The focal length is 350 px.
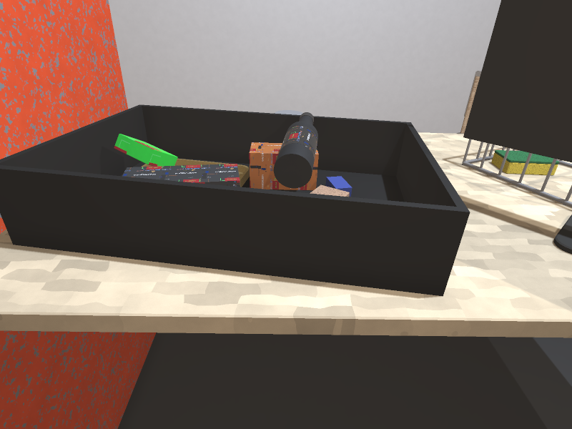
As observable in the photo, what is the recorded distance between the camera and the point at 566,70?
0.53m

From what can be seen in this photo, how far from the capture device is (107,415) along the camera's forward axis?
0.99 meters

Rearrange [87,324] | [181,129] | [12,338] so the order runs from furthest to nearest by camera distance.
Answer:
1. [181,129]
2. [12,338]
3. [87,324]

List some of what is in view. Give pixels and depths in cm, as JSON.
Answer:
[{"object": "bottle", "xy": [297, 153], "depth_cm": 52.9}, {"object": "box", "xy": [144, 151], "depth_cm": 61.9}, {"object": "block", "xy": [338, 184], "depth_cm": 68.2}, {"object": "sponge", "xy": [519, 160], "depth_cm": 80.3}]

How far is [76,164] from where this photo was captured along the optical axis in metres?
0.61

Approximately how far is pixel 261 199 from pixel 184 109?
46.7cm

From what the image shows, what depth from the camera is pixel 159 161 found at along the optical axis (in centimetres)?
63.6

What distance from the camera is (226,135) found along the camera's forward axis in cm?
79.2

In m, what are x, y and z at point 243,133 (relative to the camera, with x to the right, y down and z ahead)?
(-0.095, -0.181, 0.784)

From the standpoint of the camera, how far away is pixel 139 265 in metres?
0.48

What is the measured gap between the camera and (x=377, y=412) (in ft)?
3.68

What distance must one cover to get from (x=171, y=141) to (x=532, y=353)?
149.5 centimetres

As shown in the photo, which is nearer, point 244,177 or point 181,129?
point 244,177

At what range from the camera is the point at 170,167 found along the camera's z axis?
533mm

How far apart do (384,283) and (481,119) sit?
1.302ft

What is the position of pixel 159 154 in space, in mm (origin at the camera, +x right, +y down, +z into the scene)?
(-227, -107, 629)

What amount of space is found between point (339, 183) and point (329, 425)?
814 mm

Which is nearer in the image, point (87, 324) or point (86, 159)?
point (87, 324)
